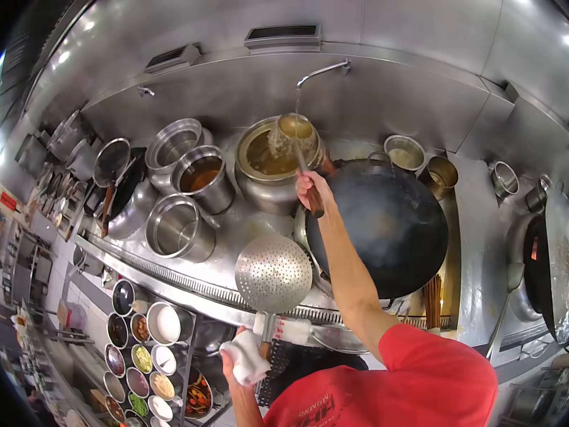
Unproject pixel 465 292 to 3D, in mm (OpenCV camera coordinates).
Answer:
(656, 296, 556)

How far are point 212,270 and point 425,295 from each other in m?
0.815

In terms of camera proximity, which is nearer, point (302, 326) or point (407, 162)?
point (302, 326)

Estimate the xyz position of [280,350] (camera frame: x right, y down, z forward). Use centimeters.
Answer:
(-3.7, 87.9, 120.2)

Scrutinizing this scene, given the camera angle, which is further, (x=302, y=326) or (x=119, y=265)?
(x=119, y=265)

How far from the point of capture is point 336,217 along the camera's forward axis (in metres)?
0.478

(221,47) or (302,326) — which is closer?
(302,326)

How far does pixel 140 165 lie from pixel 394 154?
120.5 centimetres

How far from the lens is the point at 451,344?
0.168 m

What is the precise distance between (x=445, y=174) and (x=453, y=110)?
0.986 ft

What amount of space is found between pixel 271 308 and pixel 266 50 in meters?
0.911

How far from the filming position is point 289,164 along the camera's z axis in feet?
2.499

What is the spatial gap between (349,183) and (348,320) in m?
0.482

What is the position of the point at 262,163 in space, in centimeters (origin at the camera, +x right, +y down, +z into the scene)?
(-8.1, -18.0, 77.2)

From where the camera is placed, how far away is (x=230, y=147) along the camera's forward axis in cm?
108.8

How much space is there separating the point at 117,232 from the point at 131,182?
0.962ft

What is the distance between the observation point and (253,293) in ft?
2.321

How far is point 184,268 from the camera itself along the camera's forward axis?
0.841 meters

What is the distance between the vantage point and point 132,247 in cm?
90.1

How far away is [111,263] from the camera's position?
801mm

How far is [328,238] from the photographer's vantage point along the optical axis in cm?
45.8
